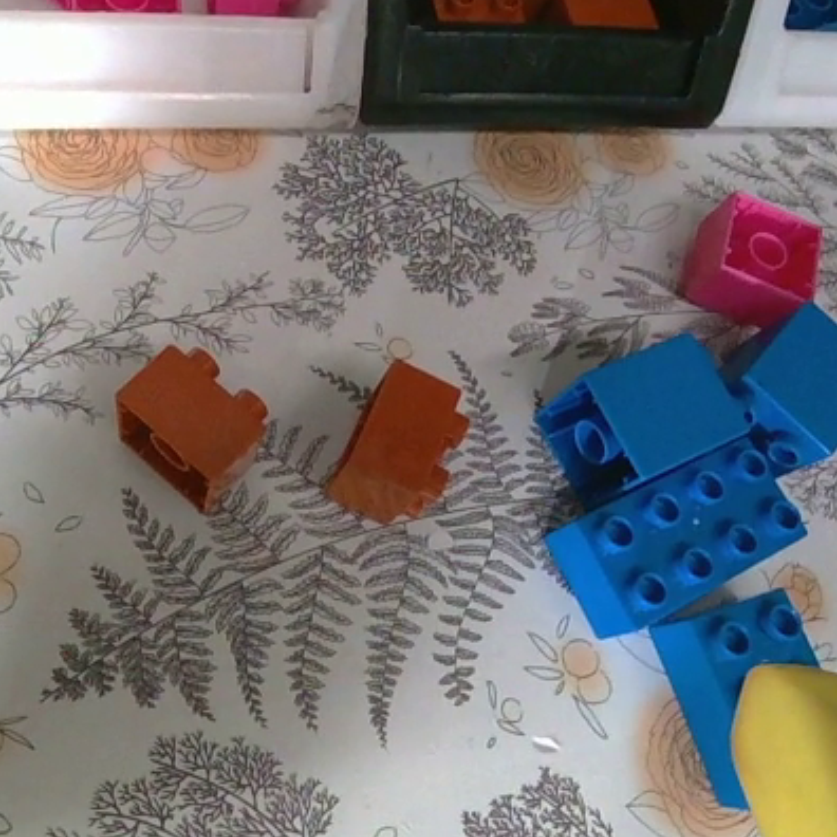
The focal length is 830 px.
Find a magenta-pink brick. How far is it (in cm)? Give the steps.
Location: (751, 256)
Edges: (693, 238), (817, 288)
Size in the image = √((817 - 693)² + (288 - 238)²) = 134 px
True size ≈ 4.0 cm
Distance from the camera = focal length · true size / size in the image = 830 · 4.0 / 134 = 24.8 cm
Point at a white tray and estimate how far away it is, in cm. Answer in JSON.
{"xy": [132, 77], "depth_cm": 22.0}
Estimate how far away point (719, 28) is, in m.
0.25
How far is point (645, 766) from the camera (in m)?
0.21
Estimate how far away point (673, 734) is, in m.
0.22
